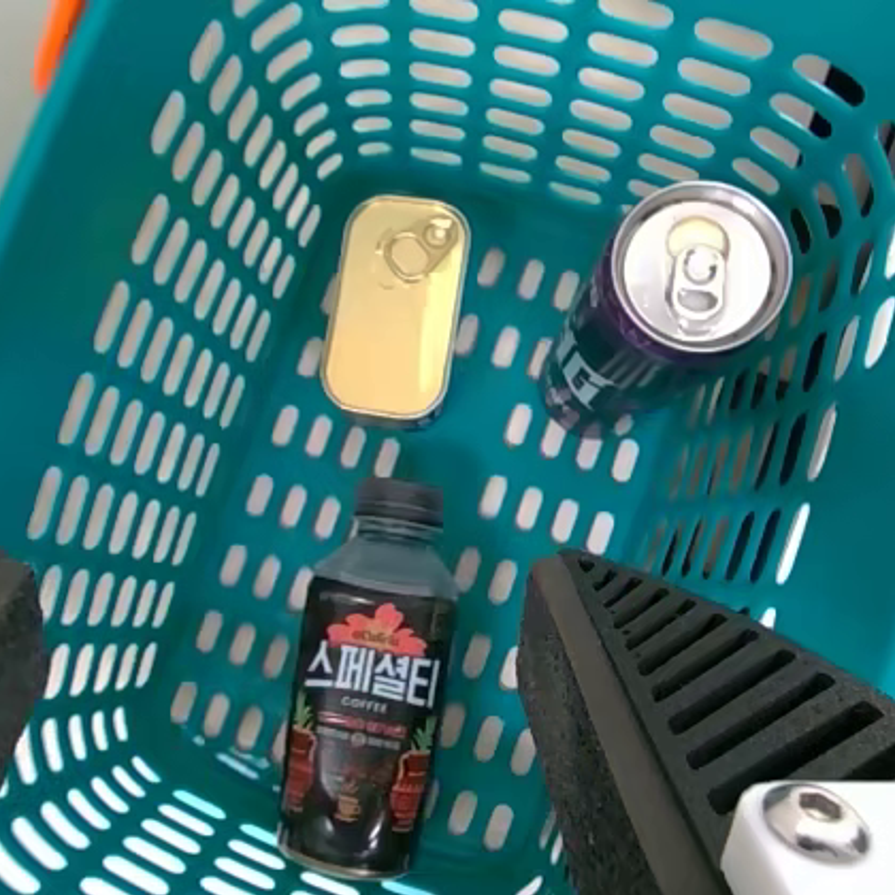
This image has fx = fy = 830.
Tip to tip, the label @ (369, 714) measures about 0.111 meters.
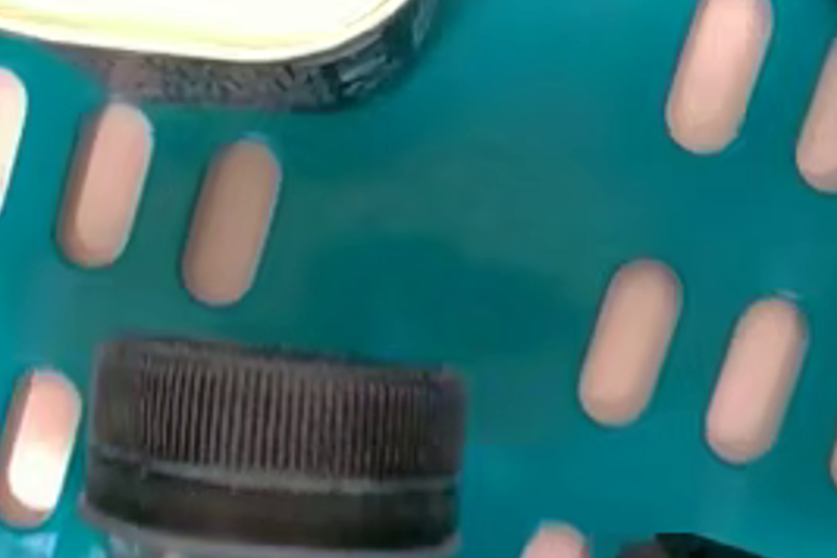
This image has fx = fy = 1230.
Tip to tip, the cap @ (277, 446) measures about 0.037 meters.
